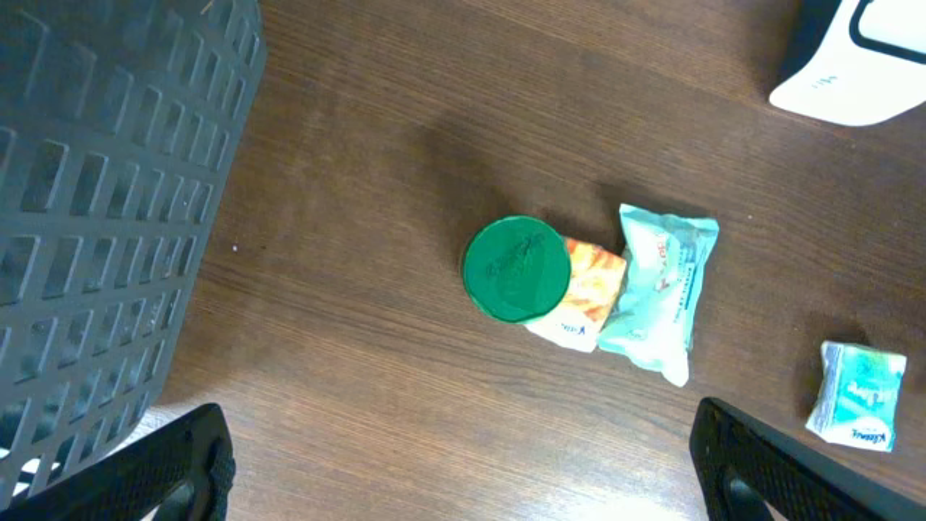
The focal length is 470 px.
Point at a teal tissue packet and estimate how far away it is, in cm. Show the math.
Position in the image: (670, 239)
Edge pixels: (643, 368), (670, 215)
Size in the image = sqrt((670 - 643)**2 + (368 - 215)**2) = 155 px
Physical size ~ 11.6 cm
Distance = focal length * physical size / size in the image = 470 * 11.6 / 155 = 35.2 cm
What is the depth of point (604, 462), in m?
0.372
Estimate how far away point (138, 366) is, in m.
0.301
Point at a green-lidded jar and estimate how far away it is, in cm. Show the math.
Position in the image: (515, 259)
Edge pixels: (462, 269), (569, 269)
Size in the image = 569 - 462 = 107 px
Physical size ~ 6.5 cm
Distance = focal length * physical size / size in the image = 470 * 6.5 / 107 = 28.6 cm
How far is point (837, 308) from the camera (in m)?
0.378
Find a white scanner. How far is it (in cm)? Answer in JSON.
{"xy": [854, 70], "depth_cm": 31.6}
